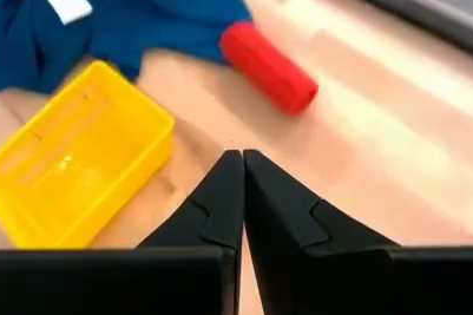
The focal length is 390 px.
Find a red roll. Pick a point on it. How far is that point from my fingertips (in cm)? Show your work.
Where the fingertips would meet: at (248, 173), depth ≈ 10.9 cm
Red roll: at (255, 57), depth ≈ 36.3 cm
Ahead = object depth − fingertip depth = 36.3 − 10.9 = 25.4 cm
Right of the fingertips ≈ 3.1 cm
Down from the fingertips ≈ -6.6 cm
Straight-line distance = √(ahead² + right² + down²) = √(25.4² + 3.1² + (-6.6)²) = 26.4 cm
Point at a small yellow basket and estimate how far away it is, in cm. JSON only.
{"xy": [79, 159], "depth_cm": 38.7}
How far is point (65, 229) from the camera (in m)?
0.352
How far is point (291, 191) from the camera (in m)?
0.079
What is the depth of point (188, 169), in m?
0.357
